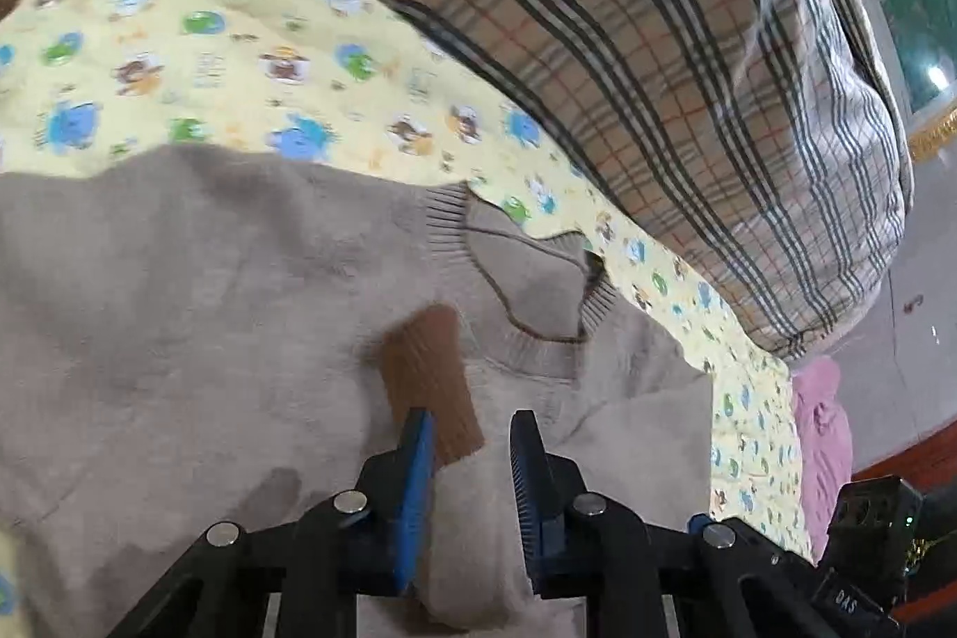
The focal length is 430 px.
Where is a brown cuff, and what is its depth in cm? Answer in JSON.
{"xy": [430, 376], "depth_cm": 18.4}
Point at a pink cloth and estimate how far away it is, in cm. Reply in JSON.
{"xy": [823, 435], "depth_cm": 114.1}
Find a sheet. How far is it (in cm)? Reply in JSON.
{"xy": [218, 73], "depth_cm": 18.0}
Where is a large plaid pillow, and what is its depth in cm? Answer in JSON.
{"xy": [656, 52], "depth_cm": 27.4}
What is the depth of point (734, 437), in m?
0.432
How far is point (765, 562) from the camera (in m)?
0.055
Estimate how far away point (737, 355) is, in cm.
50.9
